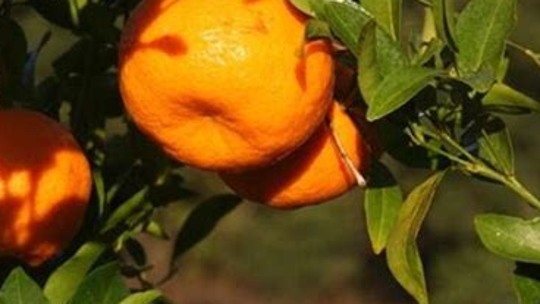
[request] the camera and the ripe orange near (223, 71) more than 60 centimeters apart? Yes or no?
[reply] Yes.
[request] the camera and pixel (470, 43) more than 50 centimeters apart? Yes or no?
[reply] Yes.
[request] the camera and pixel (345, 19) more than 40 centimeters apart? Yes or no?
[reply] Yes.
